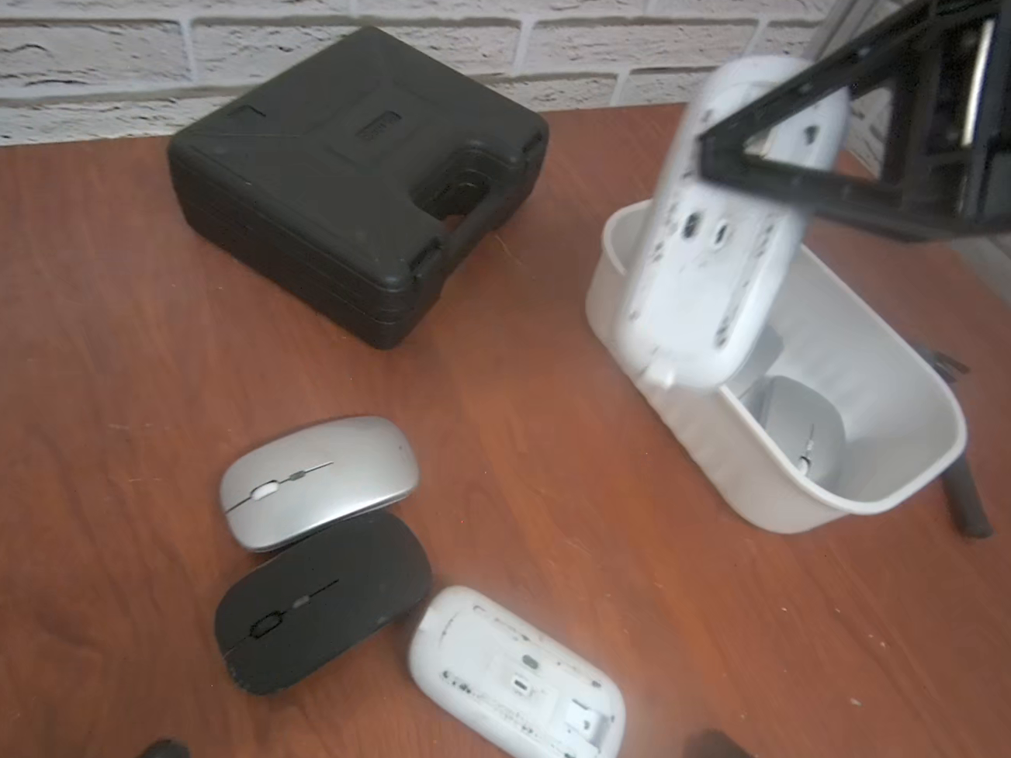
Q: To centre the storage box at (845,356) in the frame, would a right or left pan of the camera help?
A: Right
Q: If a crop mistakenly cut the silver mouse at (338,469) out of the photo, which half was removed, left or right?
A: Left
